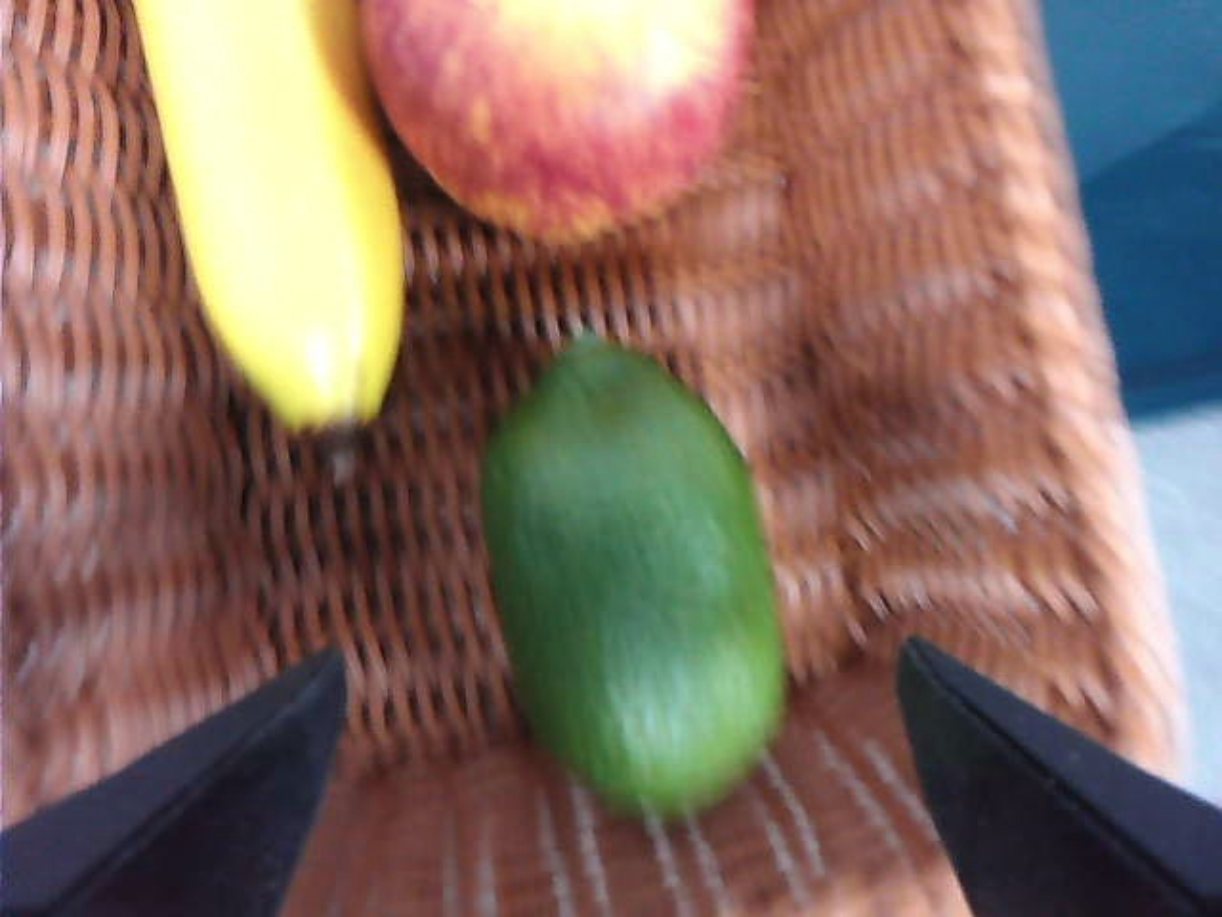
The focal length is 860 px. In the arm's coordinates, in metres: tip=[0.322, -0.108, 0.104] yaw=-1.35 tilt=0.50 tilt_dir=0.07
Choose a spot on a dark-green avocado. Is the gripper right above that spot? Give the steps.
Dark-green avocado: pixel (631, 575)
Where the gripper would land: (622, 656)
Gap right in the picture ≈ 0.002 m
Gap up in the picture ≈ 0.013 m
Picture right, in the arm's axes = (cos(yaw), sin(yaw)) = (cos(-1.35), sin(-1.35)) = (0.219, -0.976)
Picture up, in the arm's axes = (-sin(yaw), cos(yaw)) = (0.976, 0.219)
Move = gap right × picture right + gap up × picture up = 0.002 × (0.219, -0.976) + 0.013 × (0.976, 0.219) = (0.013, 0.001) m
Target = tip + move = (0.322, -0.108) + (0.013, 0.001) = (0.335, -0.107) m
Length of the move = √(0.013² + 0.001²) = 0.013 m
Lined up (within 0.02 m)? 0.013 < 0.02, so yes
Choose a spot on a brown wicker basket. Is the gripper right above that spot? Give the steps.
Brown wicker basket: pixel (917, 383)
Where the gripper would land: (622, 656)
Gap right in the picture ≈ 0.063 m
Gap up in the picture ≈ 0.052 m
Picture right, in the arm's axes = (cos(yaw), sin(yaw)) = (cos(-1.35), sin(-1.35)) = (0.219, -0.976)
Picture up, in the arm's axes = (-sin(yaw), cos(yaw)) = (0.976, 0.219)
Move = gap right × picture right + gap up × picture up = 0.063 × (0.219, -0.976) + 0.052 × (0.976, 0.219) = (0.065, -0.050) m
Target = tip + move = (0.322, -0.108) + (0.065, -0.050) = (0.387, -0.158) m
Length of the move = √(0.065² + (-0.050)²) = 0.082 m
Lined up (within 0.02 m)? 0.082 ≥ 0.02, so no
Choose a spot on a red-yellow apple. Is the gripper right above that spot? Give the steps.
Red-yellow apple: pixel (556, 98)
Where the gripper would land: (622, 656)
Gap right in the picture ≈ -0.011 m
Gap up in the picture ≈ 0.090 m
Picture right, in the arm's axes = (cos(yaw), sin(yaw)) = (cos(-1.35), sin(-1.35)) = (0.219, -0.976)
Picture up, in the arm's axes = (-sin(yaw), cos(yaw)) = (0.976, 0.219)
Move = gap right × picture right + gap up × picture up = -0.011 × (0.219, -0.976) + 0.090 × (0.976, 0.219) = (0.085, 0.030) m
Target = tip + move = (0.322, -0.108) + (0.085, 0.030) = (0.407, -0.078) m
Length of the move = √(0.085² + 0.030²) = 0.090 m
Lined up (within 0.02 m)? 0.090 ≥ 0.02, so no
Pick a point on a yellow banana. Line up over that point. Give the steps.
Yellow banana: pixel (270, 191)
Where the gripper would land: (622, 656)
Gap right in the picture ≈ -0.061 m
Gap up in the picture ≈ 0.081 m
Picture right, in the arm's axes = (cos(yaw), sin(yaw)) = (cos(-1.35), sin(-1.35)) = (0.219, -0.976)
Picture up, in the arm's axes = (-sin(yaw), cos(yaw)) = (0.976, 0.219)
Move = gap right × picture right + gap up × picture up = -0.061 × (0.219, -0.976) + 0.081 × (0.976, 0.219) = (0.066, 0.077) m
Target = tip + move = (0.322, -0.108) + (0.066, 0.077) = (0.388, -0.031) m
Length of the move = √(0.066² + 0.077²) = 0.101 m
Lined up already (within 0.02 m)? 0.101 ≥ 0.02, so no
